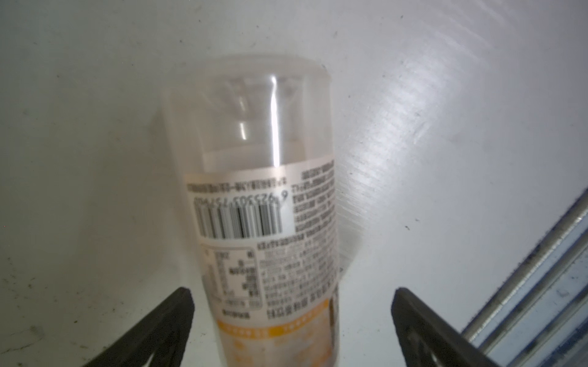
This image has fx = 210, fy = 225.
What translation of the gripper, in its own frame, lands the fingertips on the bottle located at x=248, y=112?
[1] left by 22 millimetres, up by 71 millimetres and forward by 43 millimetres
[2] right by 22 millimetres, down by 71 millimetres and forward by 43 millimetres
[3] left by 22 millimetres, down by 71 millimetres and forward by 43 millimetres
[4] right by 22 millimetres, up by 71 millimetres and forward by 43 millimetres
[1]

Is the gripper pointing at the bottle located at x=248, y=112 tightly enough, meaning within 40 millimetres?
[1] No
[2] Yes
[1]

